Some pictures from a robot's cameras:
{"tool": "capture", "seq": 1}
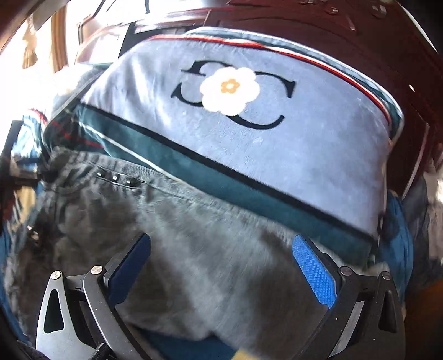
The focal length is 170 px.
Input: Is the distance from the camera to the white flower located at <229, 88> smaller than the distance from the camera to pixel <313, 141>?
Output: Nope.
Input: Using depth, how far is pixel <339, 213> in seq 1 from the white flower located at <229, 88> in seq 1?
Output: About 22.5 cm.
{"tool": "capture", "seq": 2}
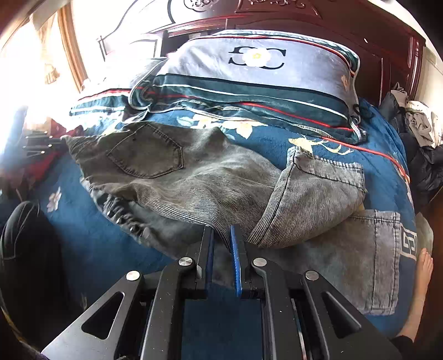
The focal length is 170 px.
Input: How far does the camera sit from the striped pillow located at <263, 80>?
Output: About 38.9 cm.
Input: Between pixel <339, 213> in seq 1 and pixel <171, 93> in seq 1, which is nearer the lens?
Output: Pixel <339, 213> in seq 1.
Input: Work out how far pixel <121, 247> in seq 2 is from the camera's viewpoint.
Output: About 21.9 cm.
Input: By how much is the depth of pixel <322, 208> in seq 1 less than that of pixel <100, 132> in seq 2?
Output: 29.7 cm.
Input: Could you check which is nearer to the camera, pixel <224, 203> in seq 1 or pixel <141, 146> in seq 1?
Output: Pixel <224, 203> in seq 1.
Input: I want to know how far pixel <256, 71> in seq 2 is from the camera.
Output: About 39.6 cm.
